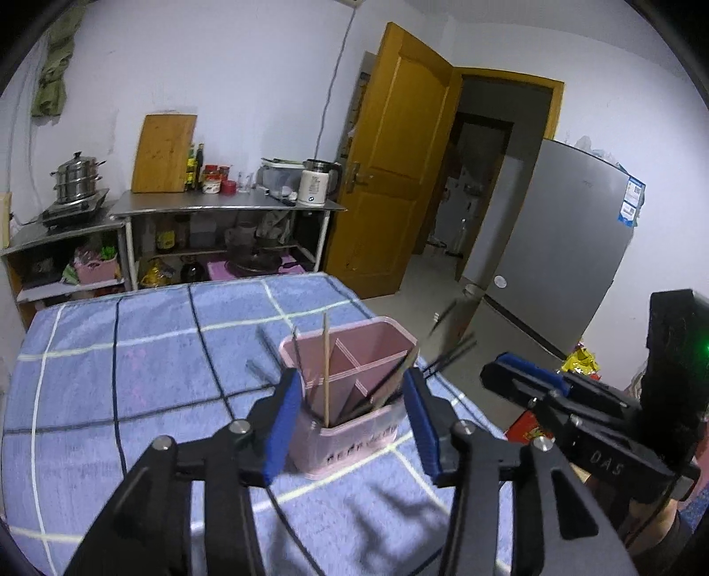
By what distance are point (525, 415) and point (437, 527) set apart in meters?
1.158

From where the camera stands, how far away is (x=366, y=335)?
0.326m

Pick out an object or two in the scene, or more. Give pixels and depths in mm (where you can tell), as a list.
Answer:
- kettle (316,188): 1255 mm
- pink utensil holder (355,426): 229 mm
- yellow door (395,155): 1514 mm
- grey fridge (554,244): 823 mm
- wooden chopstick (326,368)
- steel counter (222,206): 1023 mm

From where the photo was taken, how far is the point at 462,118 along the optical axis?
102.60 inches

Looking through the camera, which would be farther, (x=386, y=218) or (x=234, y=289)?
(x=386, y=218)

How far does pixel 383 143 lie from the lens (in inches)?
55.70

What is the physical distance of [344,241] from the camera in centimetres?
166.8

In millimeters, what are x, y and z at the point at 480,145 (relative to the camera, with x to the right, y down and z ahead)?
(1632, -2003, 2720)

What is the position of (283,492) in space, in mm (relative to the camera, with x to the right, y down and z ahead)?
(-73, 205, 239)

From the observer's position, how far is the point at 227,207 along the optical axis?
103.8 centimetres

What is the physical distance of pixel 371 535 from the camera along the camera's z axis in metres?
0.213

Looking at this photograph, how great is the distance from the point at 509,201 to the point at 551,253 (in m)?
1.982

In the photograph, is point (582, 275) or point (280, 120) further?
point (280, 120)

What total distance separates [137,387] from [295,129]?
164.5 cm

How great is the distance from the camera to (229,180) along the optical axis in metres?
1.325

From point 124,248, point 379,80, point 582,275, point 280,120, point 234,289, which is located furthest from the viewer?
point 280,120

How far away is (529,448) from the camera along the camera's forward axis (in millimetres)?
61

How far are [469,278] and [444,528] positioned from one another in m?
3.101
